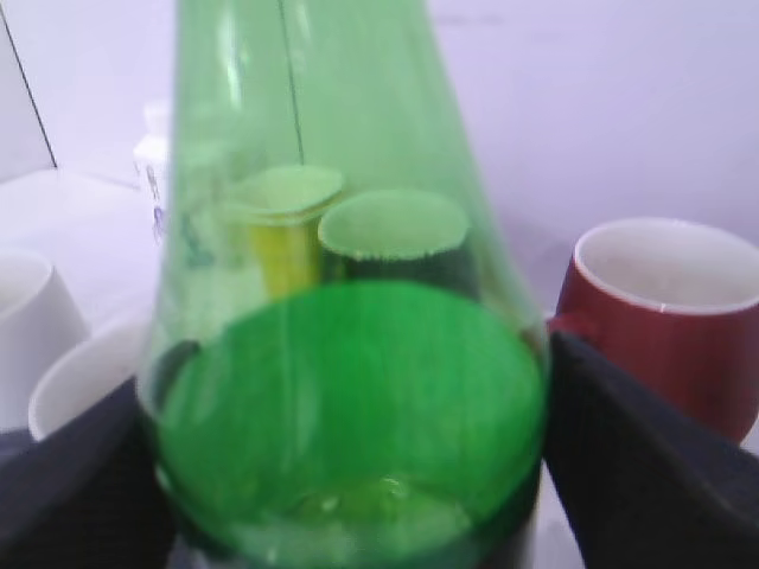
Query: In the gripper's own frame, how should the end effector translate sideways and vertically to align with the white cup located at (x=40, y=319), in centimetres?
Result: left 15.6 cm, down 6.5 cm
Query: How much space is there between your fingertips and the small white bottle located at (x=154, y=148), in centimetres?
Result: 33.0 cm
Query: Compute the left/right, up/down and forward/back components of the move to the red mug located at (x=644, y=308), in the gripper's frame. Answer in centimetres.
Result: right 10.9 cm, down 4.0 cm, forward 10.2 cm
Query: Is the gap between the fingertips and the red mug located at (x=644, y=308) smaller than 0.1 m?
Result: no
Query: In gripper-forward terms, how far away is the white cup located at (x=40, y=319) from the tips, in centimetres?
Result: 14.5 cm
